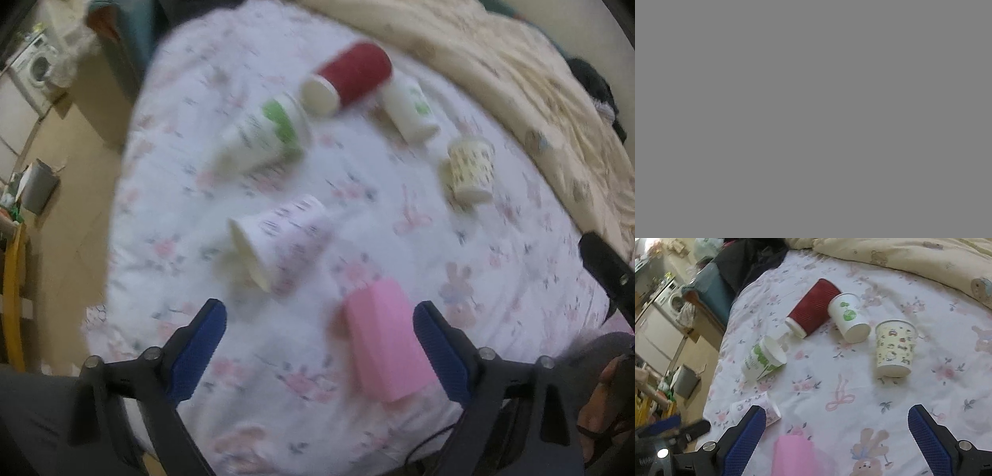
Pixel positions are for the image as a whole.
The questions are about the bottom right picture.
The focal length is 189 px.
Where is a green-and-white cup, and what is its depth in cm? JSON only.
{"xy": [763, 360], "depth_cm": 34.2}
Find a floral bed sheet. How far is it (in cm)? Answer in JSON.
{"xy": [950, 396], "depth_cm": 23.4}
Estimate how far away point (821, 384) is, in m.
0.329
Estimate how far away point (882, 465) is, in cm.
21.0
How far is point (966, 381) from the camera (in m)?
0.232
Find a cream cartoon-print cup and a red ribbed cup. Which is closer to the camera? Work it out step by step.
Cream cartoon-print cup: at (895, 347), depth ~ 26.0 cm
Red ribbed cup: at (812, 309), depth ~ 39.3 cm
Comparison: 26.0 < 39.3
Closer: cream cartoon-print cup
